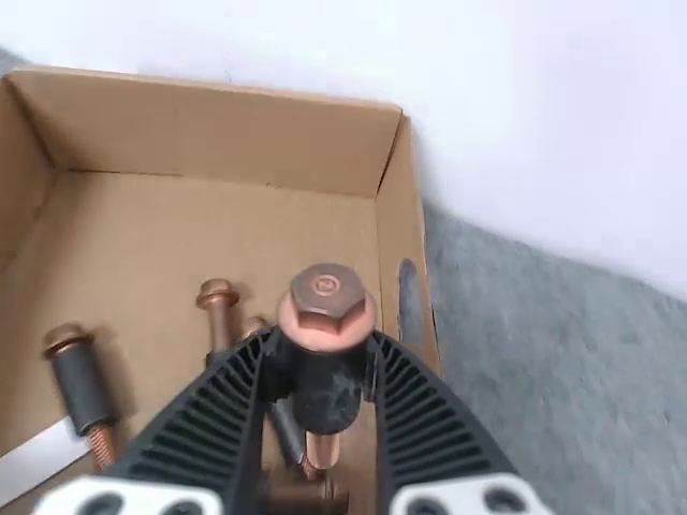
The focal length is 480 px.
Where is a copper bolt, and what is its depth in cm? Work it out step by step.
Position in the image: (218, 295)
Opposite edges: (217, 279), (217, 351)
Size in pixels = 351 - 279 = 72 px
Actual size: about 3.6 cm
Distance from the camera = focal length * actual size / size in pixels = 480 * 3.6 / 72 = 24.0 cm
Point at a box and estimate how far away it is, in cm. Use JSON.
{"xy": [146, 187], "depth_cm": 27.9}
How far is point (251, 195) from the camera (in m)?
0.289
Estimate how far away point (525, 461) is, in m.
0.240
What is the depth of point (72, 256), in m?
0.250
